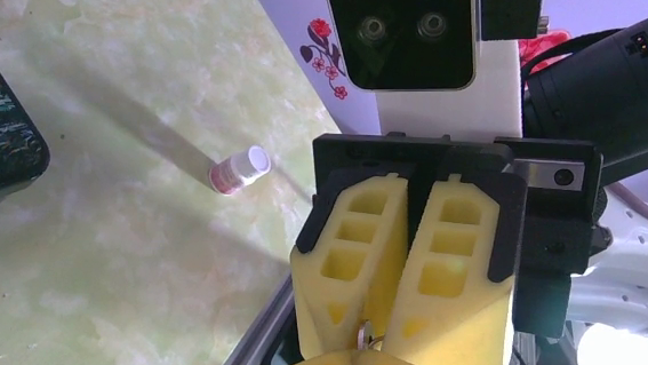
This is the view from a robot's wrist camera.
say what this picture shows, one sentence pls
A wrist-camera view of a robot gripper with yellow fingers above a pale green marbled surface, with a small white-capped bottle lying or standing on it.
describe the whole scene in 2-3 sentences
Yellow gripper fingers on a black mount fill the lower right, with something yellow with a metal ring at their tips. To the left is a mottled pale green surface with a small white-capped container and part of a dark object at the edge. Behind the gripper there's a light panel with red flowers, plus black and white equipment on the right.
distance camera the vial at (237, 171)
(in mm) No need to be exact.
376
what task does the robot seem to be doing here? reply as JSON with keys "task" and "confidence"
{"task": "handling an object held between the yellow gripper fingers, exact goal unclear", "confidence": "low"}
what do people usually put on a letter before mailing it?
a postage stamp
